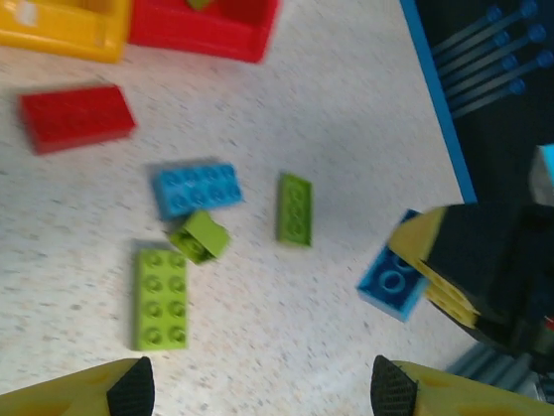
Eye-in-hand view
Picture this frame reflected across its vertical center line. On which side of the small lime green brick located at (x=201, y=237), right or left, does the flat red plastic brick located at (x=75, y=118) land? right
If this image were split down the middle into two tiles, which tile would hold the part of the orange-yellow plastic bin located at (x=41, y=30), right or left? left
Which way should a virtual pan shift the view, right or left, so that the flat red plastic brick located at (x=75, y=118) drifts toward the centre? left
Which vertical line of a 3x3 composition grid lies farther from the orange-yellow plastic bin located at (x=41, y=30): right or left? right
